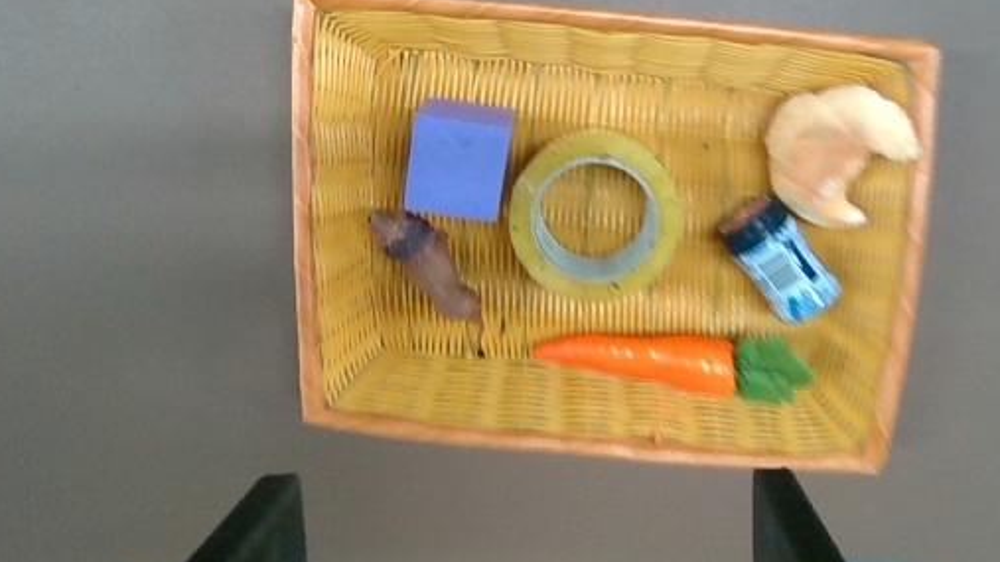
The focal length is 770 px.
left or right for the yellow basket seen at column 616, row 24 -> right
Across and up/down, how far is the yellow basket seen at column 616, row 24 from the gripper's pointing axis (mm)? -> 35 mm right, then 131 mm up
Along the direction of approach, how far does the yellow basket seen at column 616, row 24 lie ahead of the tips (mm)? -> 302 mm
